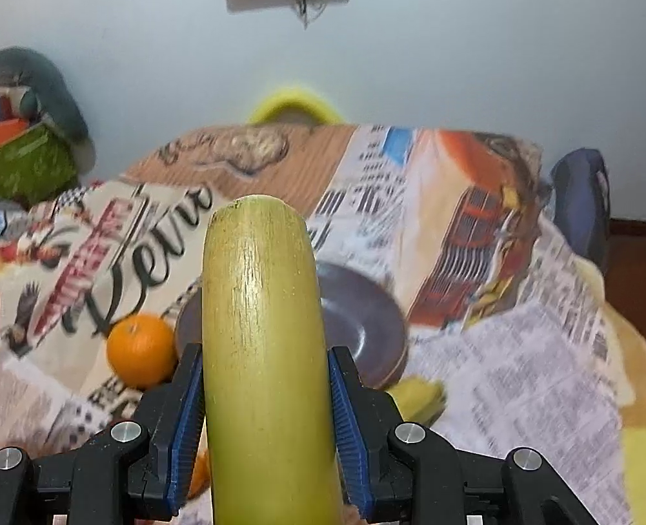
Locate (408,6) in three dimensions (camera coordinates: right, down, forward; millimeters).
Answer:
(312, -825, 1093)

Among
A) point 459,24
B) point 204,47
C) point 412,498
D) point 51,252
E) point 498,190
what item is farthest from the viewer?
point 204,47

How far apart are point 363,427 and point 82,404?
291 mm

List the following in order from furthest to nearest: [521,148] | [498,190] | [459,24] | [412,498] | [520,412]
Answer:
[459,24] > [521,148] > [498,190] > [520,412] > [412,498]

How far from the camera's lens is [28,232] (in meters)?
0.407

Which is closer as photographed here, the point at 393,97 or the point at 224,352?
the point at 224,352

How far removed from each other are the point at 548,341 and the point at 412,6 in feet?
3.917

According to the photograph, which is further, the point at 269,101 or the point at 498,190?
the point at 269,101

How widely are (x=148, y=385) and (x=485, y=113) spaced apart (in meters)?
1.375

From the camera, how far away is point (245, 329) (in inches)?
3.96

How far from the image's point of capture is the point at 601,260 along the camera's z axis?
1.163m

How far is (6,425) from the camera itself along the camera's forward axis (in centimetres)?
23.4

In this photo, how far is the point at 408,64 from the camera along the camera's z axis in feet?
3.977

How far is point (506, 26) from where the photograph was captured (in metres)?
1.077

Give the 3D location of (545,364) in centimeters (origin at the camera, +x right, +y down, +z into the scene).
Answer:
(19.2, 8.5, 29.4)

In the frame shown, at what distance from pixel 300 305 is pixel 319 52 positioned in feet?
4.331

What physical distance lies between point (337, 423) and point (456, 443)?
0.201 meters

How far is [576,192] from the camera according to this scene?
116.2cm

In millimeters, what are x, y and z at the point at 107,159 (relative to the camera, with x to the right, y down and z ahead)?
(-919, -451, 1505)

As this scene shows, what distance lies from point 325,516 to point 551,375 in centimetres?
28.0

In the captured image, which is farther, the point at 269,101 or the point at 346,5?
the point at 269,101

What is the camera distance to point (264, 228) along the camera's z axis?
0.379 ft

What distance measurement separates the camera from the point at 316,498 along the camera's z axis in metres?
0.083
